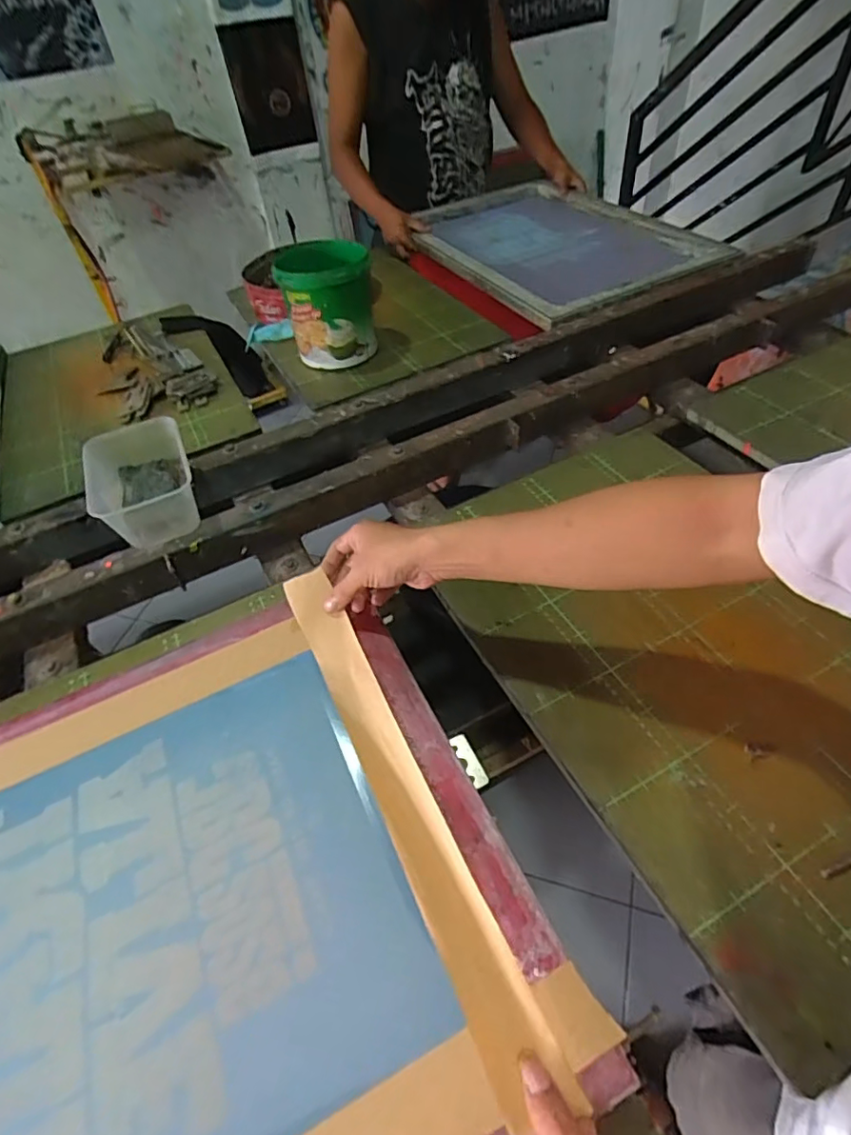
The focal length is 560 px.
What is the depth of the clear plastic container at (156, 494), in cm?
70.8
